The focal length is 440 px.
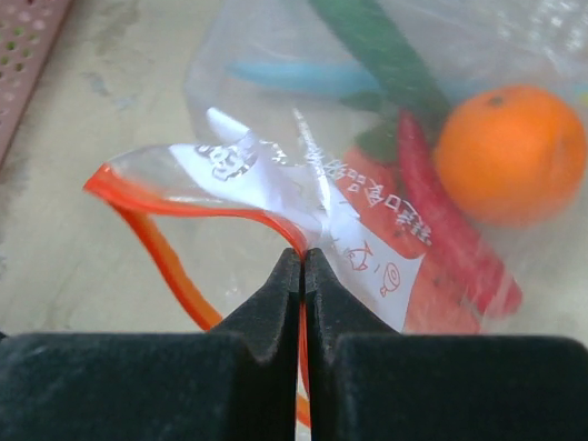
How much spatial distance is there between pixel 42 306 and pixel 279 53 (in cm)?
31.9

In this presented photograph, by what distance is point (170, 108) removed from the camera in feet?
1.26

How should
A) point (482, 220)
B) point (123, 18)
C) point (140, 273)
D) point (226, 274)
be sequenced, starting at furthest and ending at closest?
point (123, 18) → point (140, 273) → point (226, 274) → point (482, 220)

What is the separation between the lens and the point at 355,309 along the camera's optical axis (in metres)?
0.09

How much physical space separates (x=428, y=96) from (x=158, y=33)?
0.25 metres

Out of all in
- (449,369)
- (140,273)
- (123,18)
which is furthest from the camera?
(123,18)

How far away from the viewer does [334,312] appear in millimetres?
90

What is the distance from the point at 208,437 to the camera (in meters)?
0.03

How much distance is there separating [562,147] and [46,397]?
0.26 m

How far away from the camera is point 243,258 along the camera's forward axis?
0.35 metres

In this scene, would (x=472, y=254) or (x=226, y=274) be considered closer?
(x=472, y=254)

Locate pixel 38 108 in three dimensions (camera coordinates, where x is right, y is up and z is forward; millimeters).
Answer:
(-255, 112, 436)

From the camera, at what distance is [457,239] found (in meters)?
0.25

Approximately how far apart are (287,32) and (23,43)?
0.25m

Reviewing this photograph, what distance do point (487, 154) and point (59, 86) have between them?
401 millimetres

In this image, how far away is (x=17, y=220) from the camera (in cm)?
43.4

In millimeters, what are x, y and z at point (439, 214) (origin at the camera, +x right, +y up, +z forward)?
(83, 3, 246)

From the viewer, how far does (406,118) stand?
0.997 ft

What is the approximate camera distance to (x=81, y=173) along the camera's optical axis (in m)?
0.41

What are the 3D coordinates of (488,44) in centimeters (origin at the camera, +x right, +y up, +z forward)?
(13.7, 12.4, 29.9)

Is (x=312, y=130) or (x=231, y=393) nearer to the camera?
(x=231, y=393)

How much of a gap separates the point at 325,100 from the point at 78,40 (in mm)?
265

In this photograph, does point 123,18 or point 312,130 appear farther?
point 123,18
